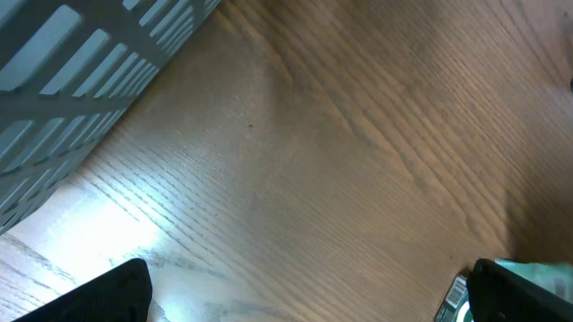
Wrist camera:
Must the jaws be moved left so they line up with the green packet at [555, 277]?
No

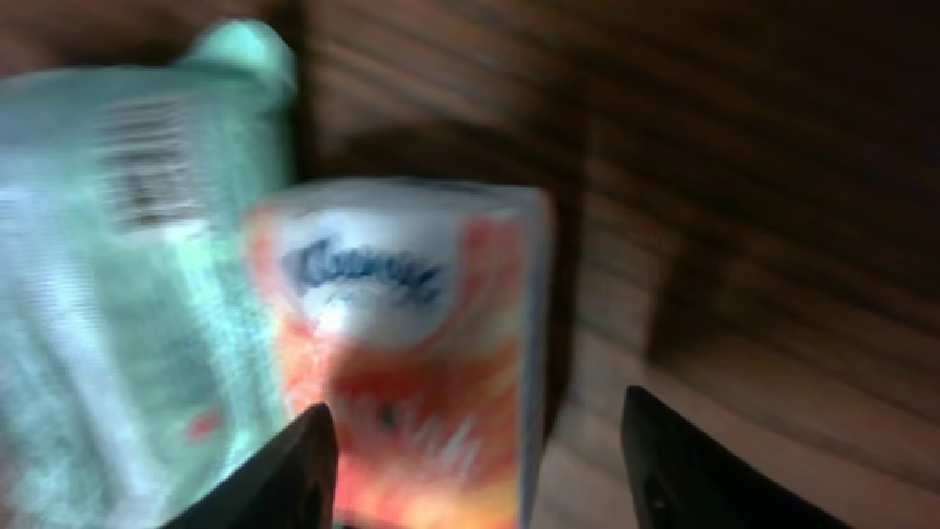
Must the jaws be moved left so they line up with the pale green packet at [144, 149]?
Yes

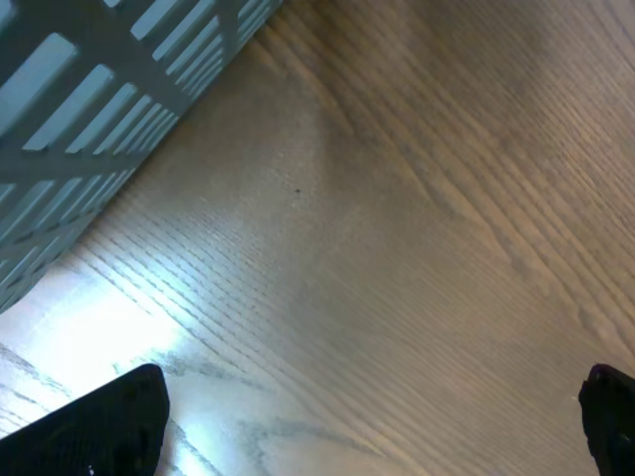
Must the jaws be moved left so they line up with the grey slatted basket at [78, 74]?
Yes

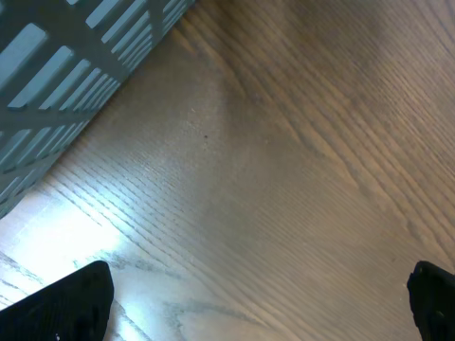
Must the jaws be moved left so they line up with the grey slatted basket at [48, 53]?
Yes

